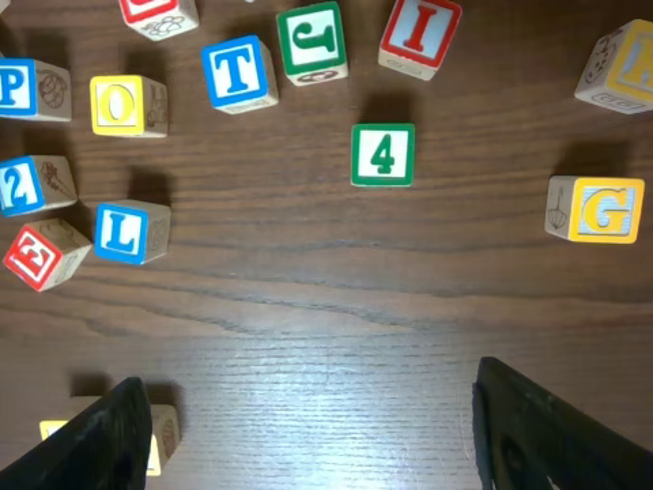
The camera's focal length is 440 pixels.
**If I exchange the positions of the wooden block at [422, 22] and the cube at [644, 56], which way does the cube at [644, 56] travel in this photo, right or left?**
Left

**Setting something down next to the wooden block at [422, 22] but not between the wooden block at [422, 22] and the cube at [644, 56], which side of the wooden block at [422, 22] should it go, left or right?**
Left

